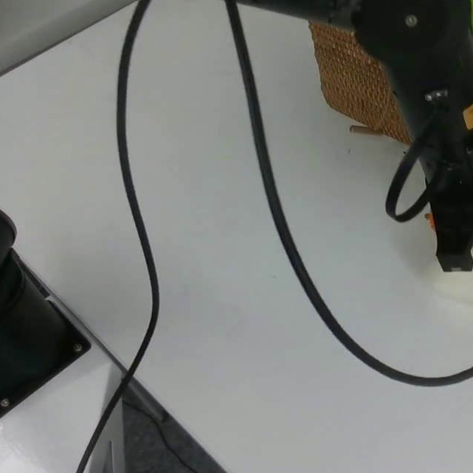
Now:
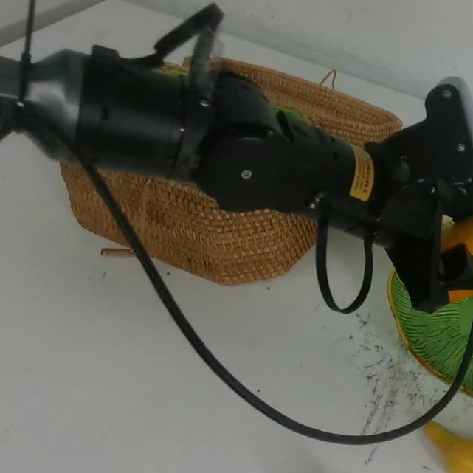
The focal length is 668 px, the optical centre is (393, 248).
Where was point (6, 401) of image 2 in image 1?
[273, 254]
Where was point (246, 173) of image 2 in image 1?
moved
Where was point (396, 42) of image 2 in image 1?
out of view
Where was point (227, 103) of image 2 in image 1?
moved
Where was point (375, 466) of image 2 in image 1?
out of view
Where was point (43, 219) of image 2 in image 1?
[296, 98]
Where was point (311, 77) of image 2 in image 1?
out of view
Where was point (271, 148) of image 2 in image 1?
moved
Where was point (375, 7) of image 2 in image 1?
out of view
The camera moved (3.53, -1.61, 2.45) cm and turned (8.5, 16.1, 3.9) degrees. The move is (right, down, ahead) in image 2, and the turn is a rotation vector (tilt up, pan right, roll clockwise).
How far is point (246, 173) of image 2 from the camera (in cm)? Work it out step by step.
In image 1: it moved, so can't triangulate
Depth ≈ 37.3 cm
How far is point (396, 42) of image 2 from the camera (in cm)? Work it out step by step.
In image 1: out of view, so can't triangulate
Depth ≈ 94.6 cm
